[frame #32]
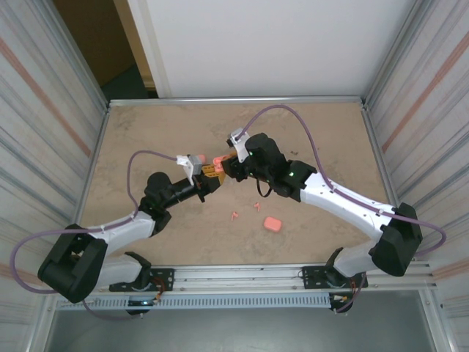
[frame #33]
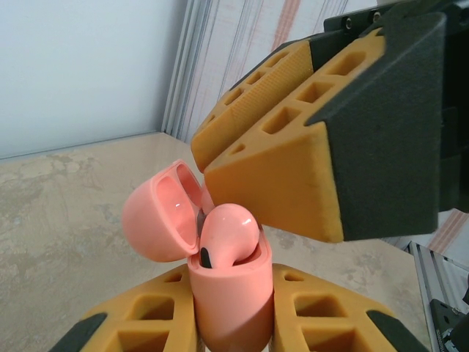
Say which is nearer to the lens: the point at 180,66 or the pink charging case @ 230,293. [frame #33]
the pink charging case @ 230,293

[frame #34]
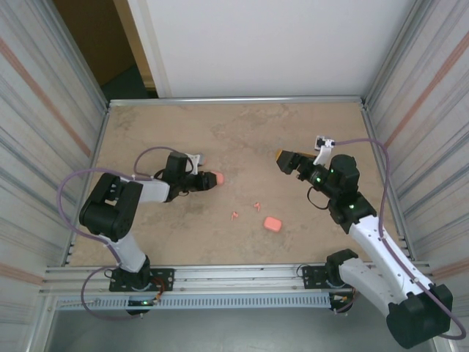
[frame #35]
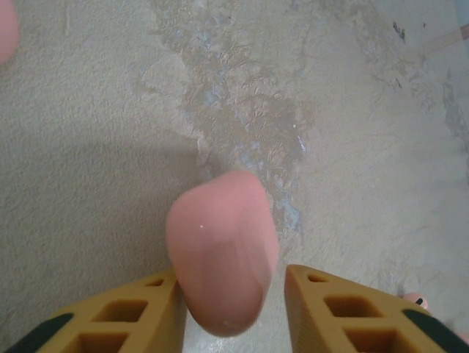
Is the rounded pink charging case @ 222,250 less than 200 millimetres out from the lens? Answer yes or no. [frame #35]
yes

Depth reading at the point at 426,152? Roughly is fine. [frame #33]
around 72 millimetres

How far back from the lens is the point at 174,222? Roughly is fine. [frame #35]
around 72 millimetres

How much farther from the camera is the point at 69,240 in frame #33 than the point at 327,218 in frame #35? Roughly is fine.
202 millimetres

